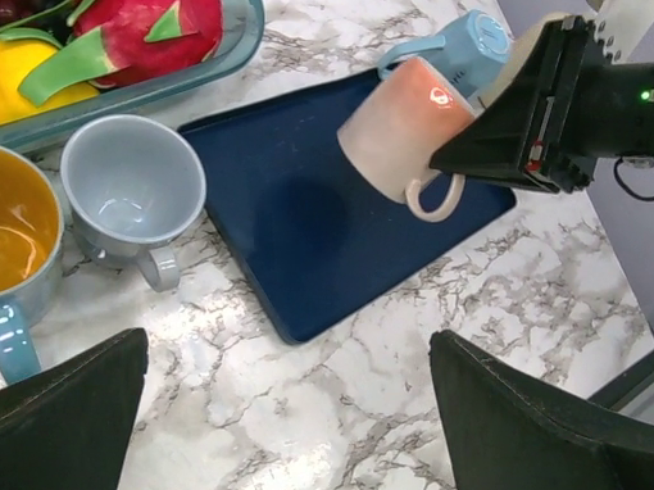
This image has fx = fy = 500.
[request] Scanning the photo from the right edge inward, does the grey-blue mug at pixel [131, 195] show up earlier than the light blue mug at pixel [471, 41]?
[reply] no
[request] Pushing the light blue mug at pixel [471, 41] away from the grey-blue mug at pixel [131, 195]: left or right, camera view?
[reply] right
